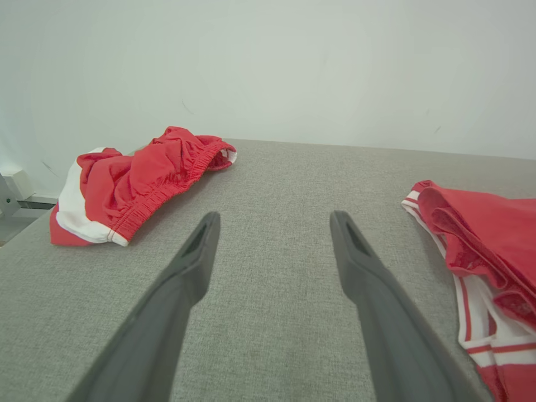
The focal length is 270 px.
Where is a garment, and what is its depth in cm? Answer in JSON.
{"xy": [121, 186], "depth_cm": 26.8}
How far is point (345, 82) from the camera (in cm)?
56.2
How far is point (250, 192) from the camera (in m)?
0.319
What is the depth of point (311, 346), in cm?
18.5
